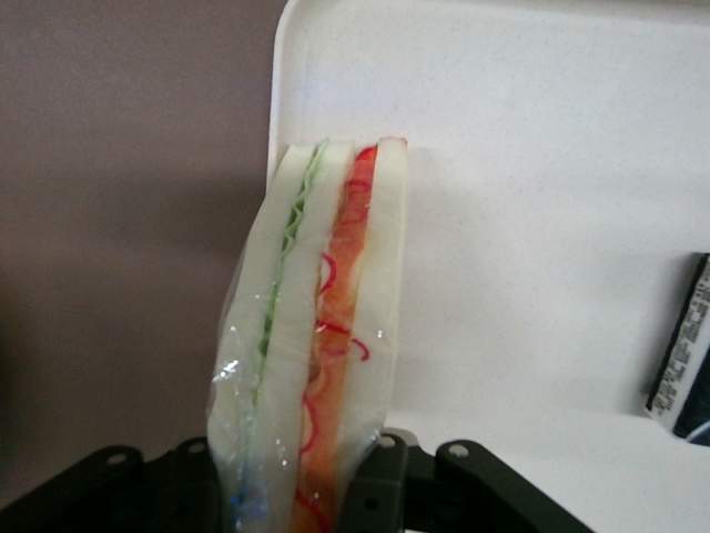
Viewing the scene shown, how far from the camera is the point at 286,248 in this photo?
0.140m

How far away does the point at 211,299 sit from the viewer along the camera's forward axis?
0.207 meters

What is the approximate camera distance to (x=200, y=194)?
0.637 ft

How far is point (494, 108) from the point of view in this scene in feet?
0.559

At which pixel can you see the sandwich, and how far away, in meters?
[313,334], 0.124 meters

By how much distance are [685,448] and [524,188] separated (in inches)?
5.79

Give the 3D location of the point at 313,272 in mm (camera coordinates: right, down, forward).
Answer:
(-14, 0, 135)

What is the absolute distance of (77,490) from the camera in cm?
9.7

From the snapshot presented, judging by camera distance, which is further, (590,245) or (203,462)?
(590,245)

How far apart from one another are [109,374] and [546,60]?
0.251 m

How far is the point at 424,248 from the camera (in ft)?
0.618

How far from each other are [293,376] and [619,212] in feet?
0.487

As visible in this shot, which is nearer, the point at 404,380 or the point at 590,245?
the point at 590,245

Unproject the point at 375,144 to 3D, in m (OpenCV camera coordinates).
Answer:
(0.007, -0.053, 0.178)

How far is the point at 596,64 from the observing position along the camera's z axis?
16.3 centimetres

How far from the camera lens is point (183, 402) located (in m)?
0.224

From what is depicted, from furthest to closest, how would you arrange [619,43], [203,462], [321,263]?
[619,43] > [321,263] > [203,462]

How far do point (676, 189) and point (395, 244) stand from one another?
122 mm
